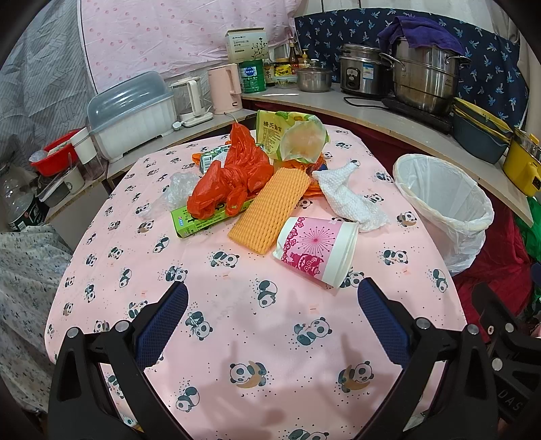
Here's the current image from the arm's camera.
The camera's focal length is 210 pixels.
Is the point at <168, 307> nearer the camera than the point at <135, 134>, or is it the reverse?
The point at <168, 307>.
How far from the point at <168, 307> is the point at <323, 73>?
Approx. 103.7 centimeters.
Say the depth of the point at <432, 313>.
Approx. 16.4 centimeters.
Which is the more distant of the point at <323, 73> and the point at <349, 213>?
The point at <323, 73>.
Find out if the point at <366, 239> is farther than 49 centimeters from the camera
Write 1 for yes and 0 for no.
0
